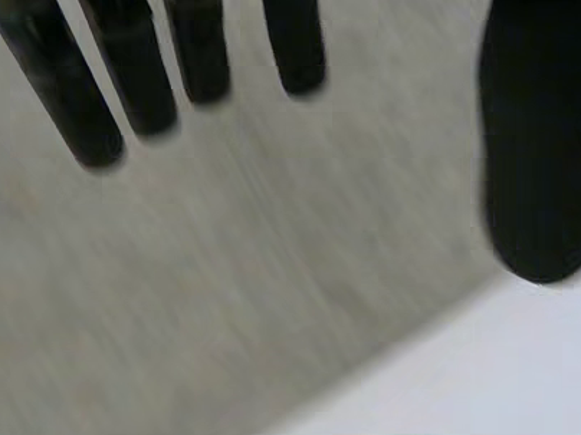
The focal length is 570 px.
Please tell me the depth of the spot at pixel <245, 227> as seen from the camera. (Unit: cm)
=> approximately 70.2 cm
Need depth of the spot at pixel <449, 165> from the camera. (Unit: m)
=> approximately 0.781 m
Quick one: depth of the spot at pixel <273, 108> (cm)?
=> approximately 71.2 cm
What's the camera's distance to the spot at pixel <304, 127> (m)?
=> approximately 0.723 m
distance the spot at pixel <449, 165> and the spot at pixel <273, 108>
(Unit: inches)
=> approximately 10.2 in
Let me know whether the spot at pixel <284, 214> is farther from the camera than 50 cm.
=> yes
